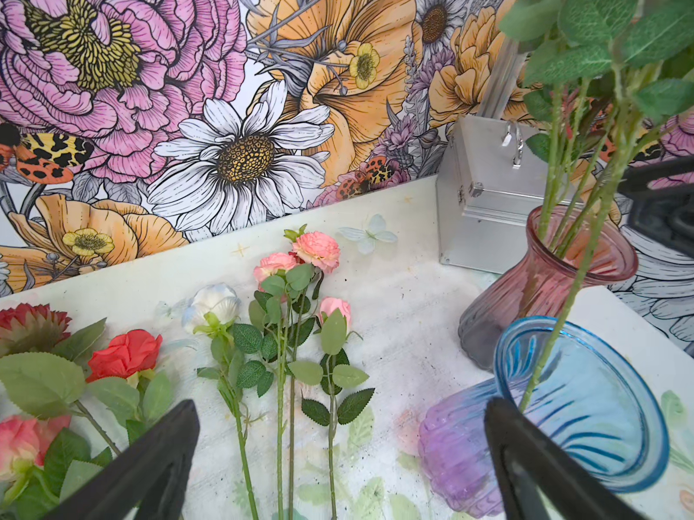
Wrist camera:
What is the true 3D distance from the spot at (412, 228) to the spot at (375, 18)? (in cm)

Best guess: 35.0 cm.

Length of the straight line joining the spot at (42, 159) and the spot at (240, 80)? (in cm)

Approximately 27.8 cm.

What's the camera depth reading for the spot at (263, 59)? (in cm)

The depth is 42.3 cm.

